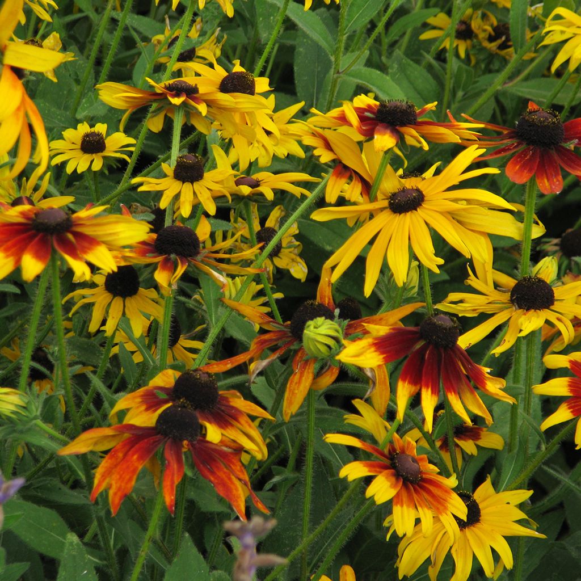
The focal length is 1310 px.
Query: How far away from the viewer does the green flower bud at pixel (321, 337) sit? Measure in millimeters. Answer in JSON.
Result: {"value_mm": 496}
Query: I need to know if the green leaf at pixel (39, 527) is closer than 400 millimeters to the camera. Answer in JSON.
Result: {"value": false}
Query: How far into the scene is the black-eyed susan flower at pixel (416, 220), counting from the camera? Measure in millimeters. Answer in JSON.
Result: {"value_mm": 542}
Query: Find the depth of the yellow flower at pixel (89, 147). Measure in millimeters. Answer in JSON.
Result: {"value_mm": 685}
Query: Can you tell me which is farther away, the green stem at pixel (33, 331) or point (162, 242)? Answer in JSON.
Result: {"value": "point (162, 242)"}
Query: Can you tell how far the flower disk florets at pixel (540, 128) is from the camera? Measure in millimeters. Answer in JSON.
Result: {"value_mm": 591}
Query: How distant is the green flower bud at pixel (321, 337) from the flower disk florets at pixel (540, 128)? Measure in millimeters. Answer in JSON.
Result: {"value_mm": 166}
